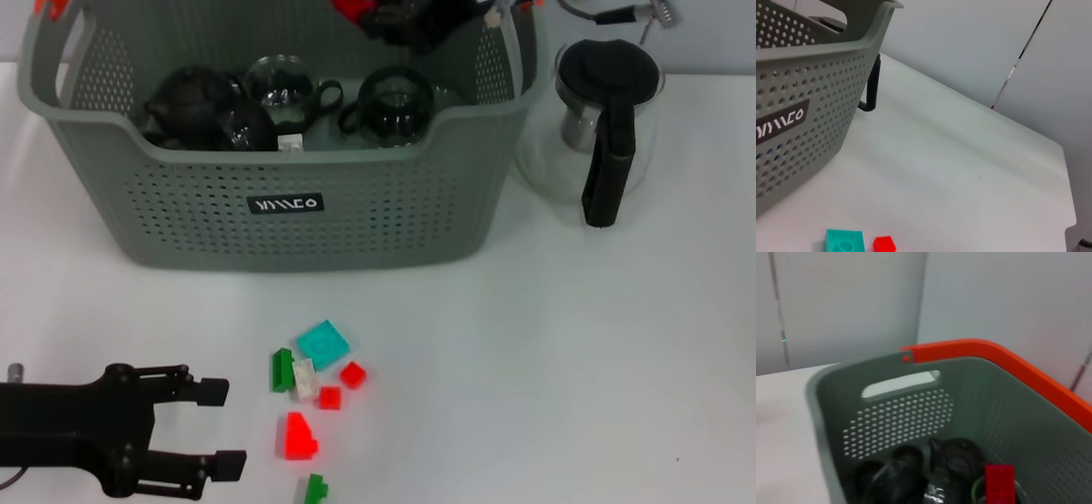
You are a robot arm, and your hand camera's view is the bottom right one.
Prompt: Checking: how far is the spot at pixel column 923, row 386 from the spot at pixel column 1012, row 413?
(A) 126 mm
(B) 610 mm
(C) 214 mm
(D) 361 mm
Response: (A)

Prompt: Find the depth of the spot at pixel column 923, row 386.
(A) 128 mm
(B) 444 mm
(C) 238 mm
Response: (B)

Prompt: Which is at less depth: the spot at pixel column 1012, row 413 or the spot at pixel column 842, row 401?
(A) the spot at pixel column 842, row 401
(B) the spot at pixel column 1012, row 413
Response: (A)

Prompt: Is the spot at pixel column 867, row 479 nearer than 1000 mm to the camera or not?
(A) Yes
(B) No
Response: (A)

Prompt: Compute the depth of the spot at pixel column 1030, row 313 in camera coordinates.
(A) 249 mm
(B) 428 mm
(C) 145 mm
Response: (B)

